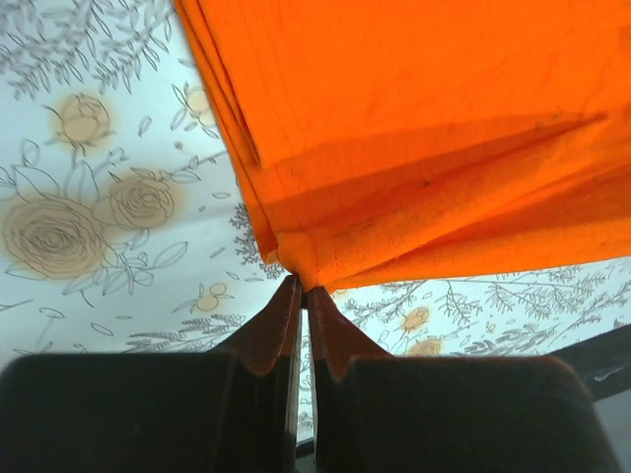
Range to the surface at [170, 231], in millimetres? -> 182 millimetres.
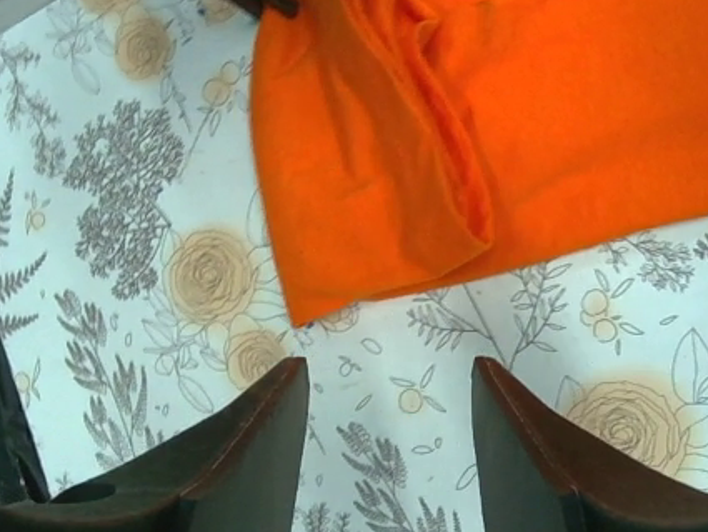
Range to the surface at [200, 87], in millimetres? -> 284 millimetres.
